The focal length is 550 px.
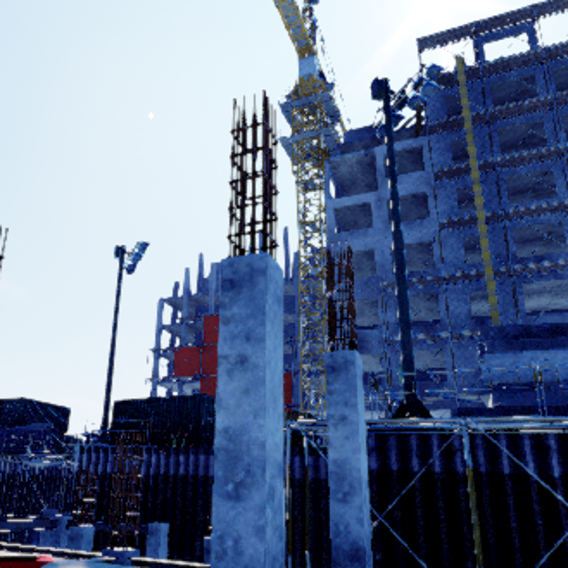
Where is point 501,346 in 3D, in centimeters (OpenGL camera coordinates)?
(658, -198, -1830)

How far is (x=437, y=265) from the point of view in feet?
134

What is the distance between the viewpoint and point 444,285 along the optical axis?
38.4 metres

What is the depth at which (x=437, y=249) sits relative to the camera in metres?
41.2

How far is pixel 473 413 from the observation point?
15638 millimetres

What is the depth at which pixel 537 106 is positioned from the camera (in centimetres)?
4174

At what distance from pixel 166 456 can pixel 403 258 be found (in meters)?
14.9

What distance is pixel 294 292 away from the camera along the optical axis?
70.3 meters

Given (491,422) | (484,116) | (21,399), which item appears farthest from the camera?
(21,399)

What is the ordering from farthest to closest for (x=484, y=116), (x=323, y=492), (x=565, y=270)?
(x=484, y=116), (x=565, y=270), (x=323, y=492)

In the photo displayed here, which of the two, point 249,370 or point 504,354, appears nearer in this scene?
point 249,370

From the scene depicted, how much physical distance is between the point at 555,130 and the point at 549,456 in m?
33.6

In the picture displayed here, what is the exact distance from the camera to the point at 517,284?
38.7m

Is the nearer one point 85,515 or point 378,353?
point 85,515

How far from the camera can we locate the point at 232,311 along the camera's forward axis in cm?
661

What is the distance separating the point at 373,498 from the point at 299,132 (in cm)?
5301

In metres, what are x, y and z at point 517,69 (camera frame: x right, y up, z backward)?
(16.63, 15.61, -43.84)

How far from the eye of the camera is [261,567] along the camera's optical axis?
551 centimetres

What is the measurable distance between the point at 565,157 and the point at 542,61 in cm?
908

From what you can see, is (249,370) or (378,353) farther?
(378,353)

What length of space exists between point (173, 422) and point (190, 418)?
1.06 metres

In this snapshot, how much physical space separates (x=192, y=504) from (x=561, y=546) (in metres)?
15.5

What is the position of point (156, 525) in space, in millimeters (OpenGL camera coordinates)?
(-5227, -9773, -21521)
